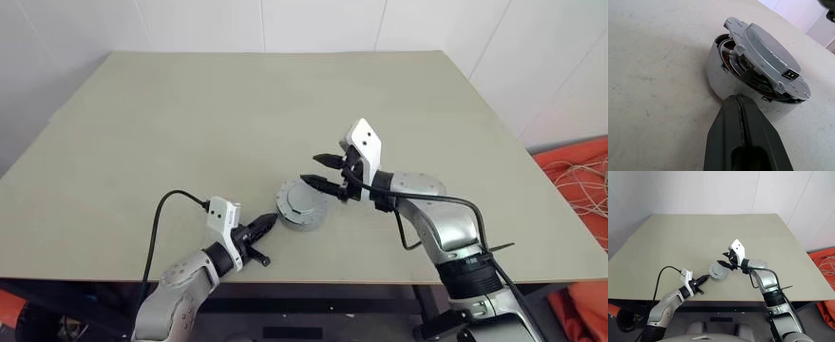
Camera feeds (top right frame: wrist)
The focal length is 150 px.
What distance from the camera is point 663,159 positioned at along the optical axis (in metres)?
0.077

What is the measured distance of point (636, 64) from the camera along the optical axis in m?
0.114

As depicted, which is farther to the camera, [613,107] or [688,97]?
[688,97]

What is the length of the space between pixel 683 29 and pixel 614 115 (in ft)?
0.420

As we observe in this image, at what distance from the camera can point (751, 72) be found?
0.336ft

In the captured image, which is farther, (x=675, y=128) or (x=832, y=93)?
(x=832, y=93)

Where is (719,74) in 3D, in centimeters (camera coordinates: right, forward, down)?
(-0.2, 10.7, -0.8)

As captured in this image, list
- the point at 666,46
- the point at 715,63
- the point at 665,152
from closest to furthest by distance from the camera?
1. the point at 665,152
2. the point at 715,63
3. the point at 666,46

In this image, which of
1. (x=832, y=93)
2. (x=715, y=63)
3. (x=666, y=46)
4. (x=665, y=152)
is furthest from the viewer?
(x=832, y=93)

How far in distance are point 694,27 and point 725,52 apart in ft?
0.329

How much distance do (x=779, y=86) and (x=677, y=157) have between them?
0.074 meters

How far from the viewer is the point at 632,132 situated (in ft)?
0.263

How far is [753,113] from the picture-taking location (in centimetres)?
7.1

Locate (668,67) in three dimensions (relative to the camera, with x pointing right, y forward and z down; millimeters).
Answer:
(-44, 128, -16)

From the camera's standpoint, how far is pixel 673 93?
11.0 centimetres

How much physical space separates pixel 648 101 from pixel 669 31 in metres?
0.098

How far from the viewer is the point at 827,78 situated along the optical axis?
0.883 ft

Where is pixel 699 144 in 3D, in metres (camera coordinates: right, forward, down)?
(-0.013, 0.090, 0.035)

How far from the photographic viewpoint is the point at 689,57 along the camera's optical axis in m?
0.147

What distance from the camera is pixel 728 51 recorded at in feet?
0.373

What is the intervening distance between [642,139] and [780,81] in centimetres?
8.9

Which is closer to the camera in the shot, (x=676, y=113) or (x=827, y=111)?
(x=676, y=113)

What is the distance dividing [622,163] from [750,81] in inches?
3.25
